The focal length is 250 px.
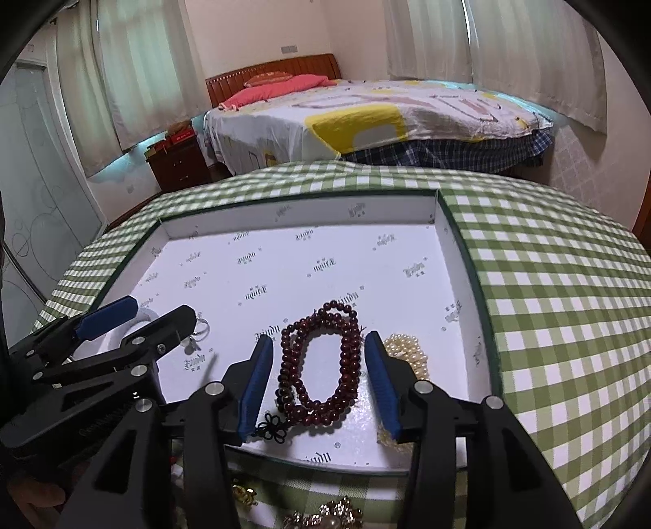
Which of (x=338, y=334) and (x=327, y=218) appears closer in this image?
(x=338, y=334)

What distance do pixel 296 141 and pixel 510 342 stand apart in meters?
0.44

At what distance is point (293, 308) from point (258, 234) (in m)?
0.11

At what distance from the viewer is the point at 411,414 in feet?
0.22

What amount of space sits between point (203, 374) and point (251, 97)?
78.42 inches

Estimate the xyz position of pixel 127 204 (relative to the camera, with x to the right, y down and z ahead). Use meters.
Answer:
(-1.846, -0.738, 1.839)

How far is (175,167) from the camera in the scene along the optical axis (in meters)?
1.63

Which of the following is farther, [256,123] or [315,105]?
[256,123]

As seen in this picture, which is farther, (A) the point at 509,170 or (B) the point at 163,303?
(A) the point at 509,170

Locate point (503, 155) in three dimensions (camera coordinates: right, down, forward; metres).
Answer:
(0.684, -0.455, 0.637)

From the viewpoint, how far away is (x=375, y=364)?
10.0 centimetres

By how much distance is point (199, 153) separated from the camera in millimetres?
1665

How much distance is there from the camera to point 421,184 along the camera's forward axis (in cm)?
25.5

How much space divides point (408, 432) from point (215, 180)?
2.21 m

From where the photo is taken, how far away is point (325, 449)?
0.11m

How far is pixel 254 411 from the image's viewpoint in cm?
7.5

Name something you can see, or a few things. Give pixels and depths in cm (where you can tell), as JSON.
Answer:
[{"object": "dark red bead bracelet", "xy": [322, 366]}, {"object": "pearl strand", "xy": [407, 350]}, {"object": "white printed tray", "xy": [297, 216], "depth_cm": 23.8}]

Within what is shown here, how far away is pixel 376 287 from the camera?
173 mm
